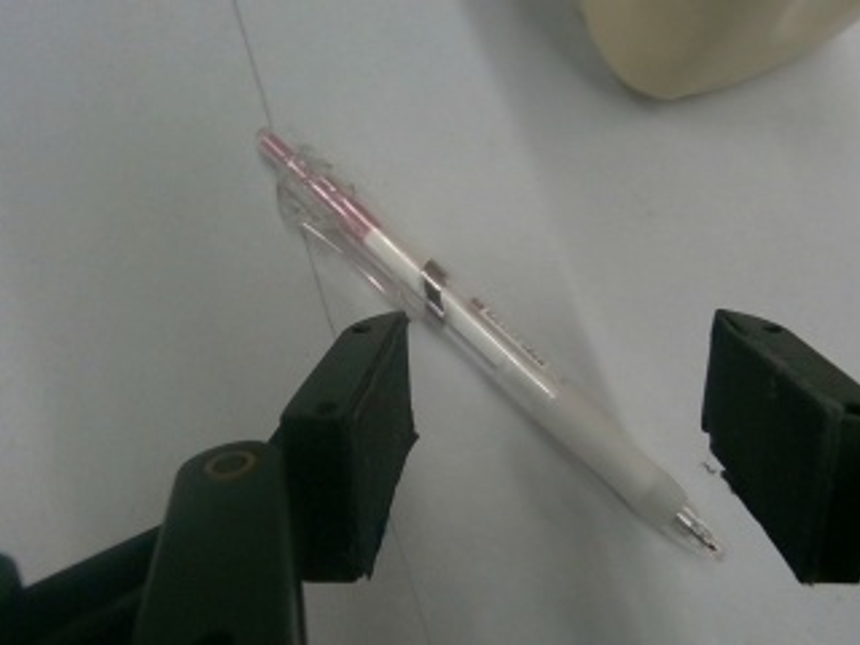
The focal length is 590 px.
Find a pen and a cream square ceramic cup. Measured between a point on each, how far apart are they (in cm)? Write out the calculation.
Pen: at (323, 208), depth ≈ 14.9 cm
Cream square ceramic cup: at (683, 47), depth ≈ 13.1 cm
Difference in the image plane ≈ 9.3 cm
Depth difference = 14.9 − 13.1 = 1.8 cm
Total distance = √(difference in the image plane² + depth difference²) = √(9.3² + 1.8²) = 9.5 cm
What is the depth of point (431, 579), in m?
0.14
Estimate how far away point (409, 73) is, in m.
0.16
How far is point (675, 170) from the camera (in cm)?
16.0
